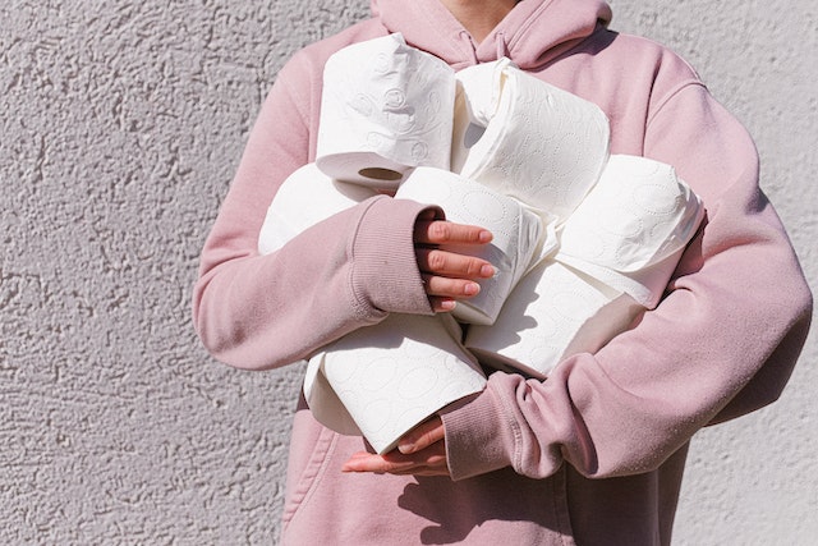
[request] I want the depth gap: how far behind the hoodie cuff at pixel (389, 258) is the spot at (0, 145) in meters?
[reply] 0.79
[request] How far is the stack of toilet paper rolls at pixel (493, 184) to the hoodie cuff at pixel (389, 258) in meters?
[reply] 0.14
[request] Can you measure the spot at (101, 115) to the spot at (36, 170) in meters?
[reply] 0.11
